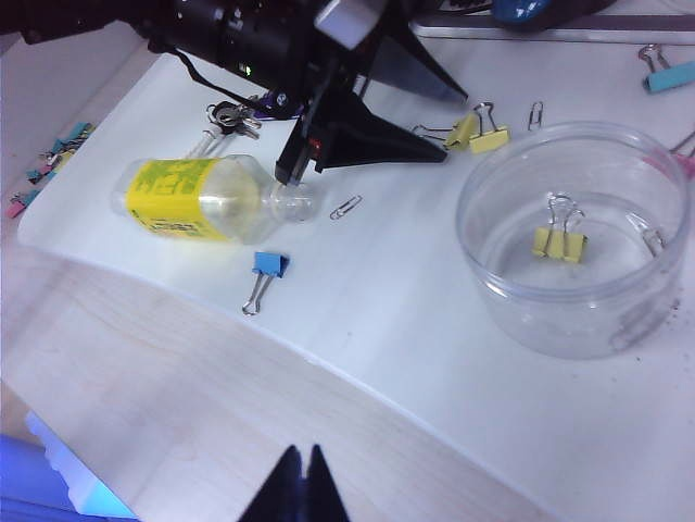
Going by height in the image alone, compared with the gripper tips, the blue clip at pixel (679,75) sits higher.
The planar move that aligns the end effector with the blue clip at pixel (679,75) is 20.2 centimetres to the right and 2.0 centimetres up.
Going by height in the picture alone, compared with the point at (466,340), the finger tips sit lower.
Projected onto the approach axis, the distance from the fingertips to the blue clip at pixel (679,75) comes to 25.8 centimetres.
